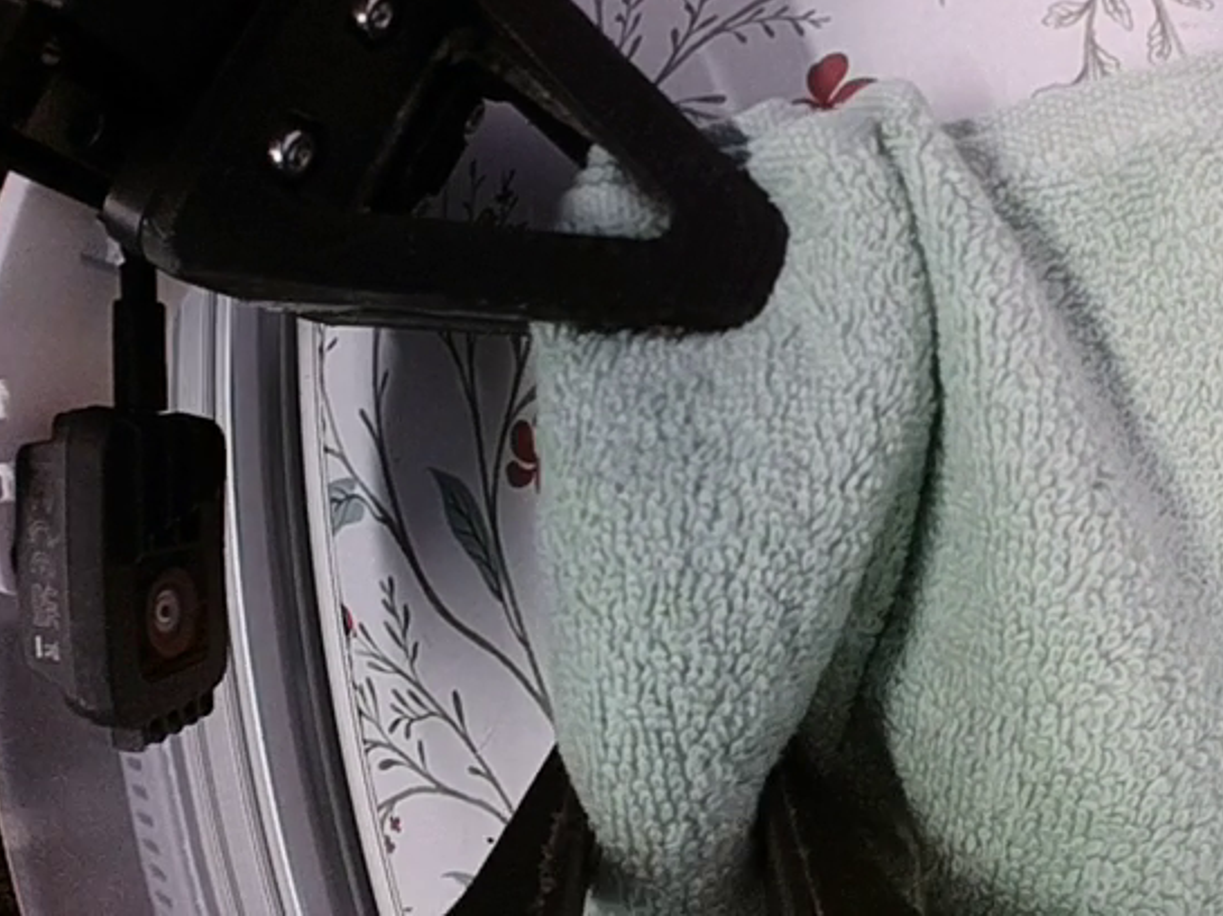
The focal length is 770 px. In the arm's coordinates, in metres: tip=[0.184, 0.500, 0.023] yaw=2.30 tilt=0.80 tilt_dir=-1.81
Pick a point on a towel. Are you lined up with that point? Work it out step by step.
Towel: pixel (1004, 524)
Going straight down, the gripper lands at: (731, 732)
Offset right in the image ≈ 0.043 m
Offset up in the image ≈ 0.031 m
Image right, in the arm's axes = (cos(yaw), sin(yaw)) = (cos(2.30), sin(2.30)) = (-0.666, 0.746)
Image up, in the arm's axes = (-sin(yaw), cos(yaw)) = (-0.746, -0.666)
Move = offset right × image right + offset up × image up = 0.043 × (-0.666, 0.746) + 0.031 × (-0.746, -0.666) = (-0.052, 0.011) m
New position = tip + move = (0.184, 0.500) + (-0.052, 0.011) = (0.132, 0.511) m
Length of the move = √((-0.052)² + 0.011²) = 0.053 m
Lined up (within 0.02 m)? 0.053 ≥ 0.02, so no
